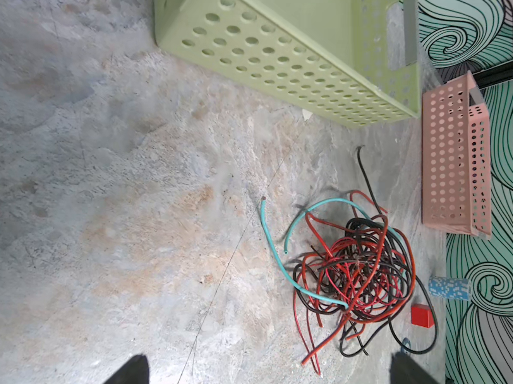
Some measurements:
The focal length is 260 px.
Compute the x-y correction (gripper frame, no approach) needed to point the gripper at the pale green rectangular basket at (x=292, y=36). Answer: Right: 0.015 metres / up: 0.108 metres.
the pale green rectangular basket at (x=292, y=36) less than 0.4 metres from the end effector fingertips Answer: Yep.
